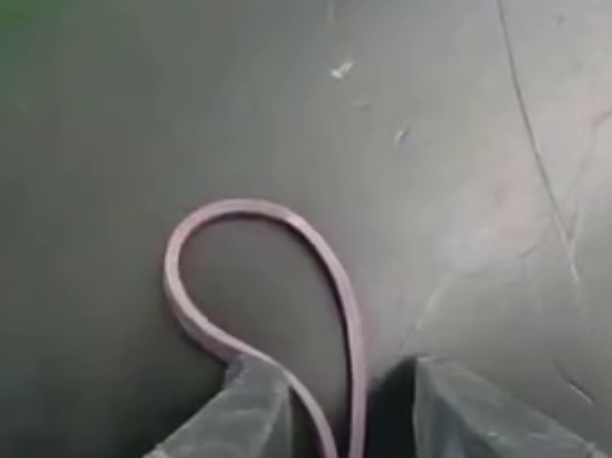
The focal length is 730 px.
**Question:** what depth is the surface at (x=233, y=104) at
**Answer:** About 11.2cm

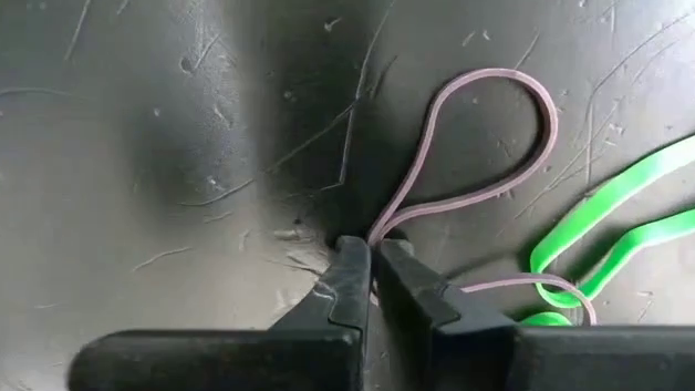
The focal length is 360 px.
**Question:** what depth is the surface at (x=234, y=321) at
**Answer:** About 11.3cm

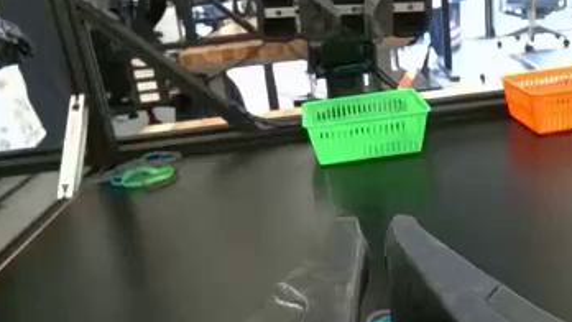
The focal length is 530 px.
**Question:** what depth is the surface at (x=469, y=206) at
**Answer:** About 46.9cm

